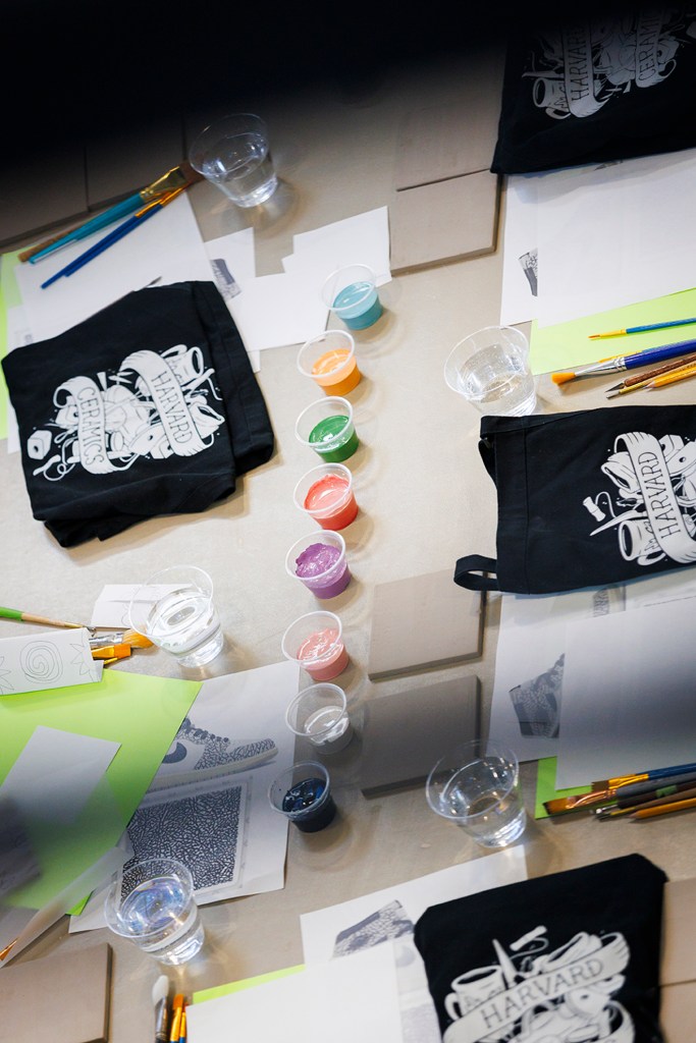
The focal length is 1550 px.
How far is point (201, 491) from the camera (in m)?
1.85
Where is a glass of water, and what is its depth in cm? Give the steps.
Position in the image: (157, 910)
Opposite edges: (126, 863), (190, 958)
Size in the image = √((190 - 126)² + (958 - 863)²) = 115 px
Real size ≈ 11.0 cm
Distance from the camera = focal length × real size / size in the image = 1550 × 11.0 / 115 = 148.3 cm
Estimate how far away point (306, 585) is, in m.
1.70
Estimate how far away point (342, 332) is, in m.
1.92
